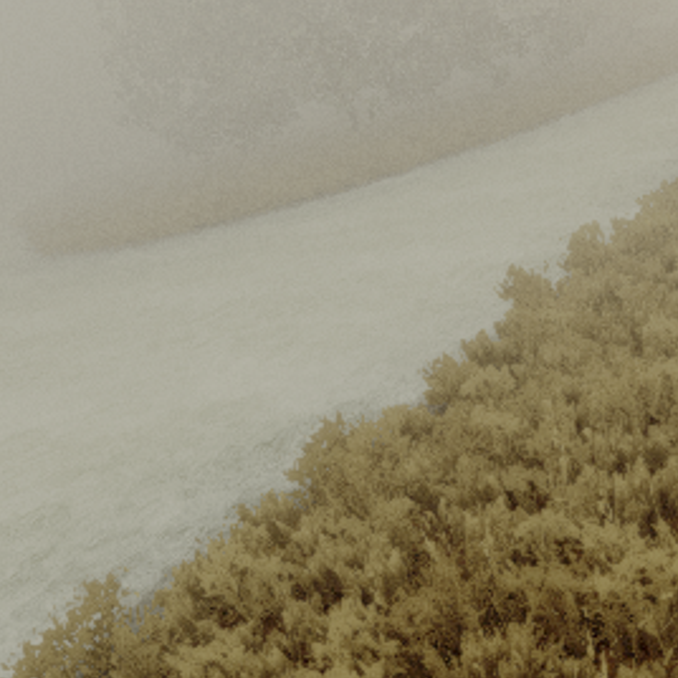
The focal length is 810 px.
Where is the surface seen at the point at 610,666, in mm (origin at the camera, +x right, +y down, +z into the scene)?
(1553, 1863, 4355)

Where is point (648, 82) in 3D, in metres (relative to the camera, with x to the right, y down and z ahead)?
(12.20, -10.03, 30.61)

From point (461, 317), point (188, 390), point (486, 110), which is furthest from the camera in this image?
point (486, 110)

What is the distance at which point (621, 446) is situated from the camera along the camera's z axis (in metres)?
6.04

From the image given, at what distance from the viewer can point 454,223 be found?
1780 centimetres

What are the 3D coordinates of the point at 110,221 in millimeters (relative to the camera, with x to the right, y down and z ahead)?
(-7594, -3983, 29417)

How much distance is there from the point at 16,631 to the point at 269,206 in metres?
19.9

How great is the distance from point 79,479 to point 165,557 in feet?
11.1

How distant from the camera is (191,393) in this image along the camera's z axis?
1234cm

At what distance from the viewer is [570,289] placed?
958 cm

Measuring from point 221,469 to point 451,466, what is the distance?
11.4ft

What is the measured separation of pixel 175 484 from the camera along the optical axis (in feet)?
30.2

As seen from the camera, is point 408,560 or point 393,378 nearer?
point 408,560

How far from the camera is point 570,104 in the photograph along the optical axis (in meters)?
28.6

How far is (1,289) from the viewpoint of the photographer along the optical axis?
26.3 m

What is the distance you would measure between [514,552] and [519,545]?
0.14 metres

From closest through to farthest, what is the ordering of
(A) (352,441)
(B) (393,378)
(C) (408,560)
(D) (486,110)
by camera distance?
(C) (408,560) < (A) (352,441) < (B) (393,378) < (D) (486,110)

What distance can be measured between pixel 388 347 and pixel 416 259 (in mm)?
5060

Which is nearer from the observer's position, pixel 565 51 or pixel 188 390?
pixel 188 390

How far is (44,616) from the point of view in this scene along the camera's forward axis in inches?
287

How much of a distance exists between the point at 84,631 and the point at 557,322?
17.9ft

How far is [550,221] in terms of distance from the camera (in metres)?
15.3

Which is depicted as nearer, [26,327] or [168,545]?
[168,545]
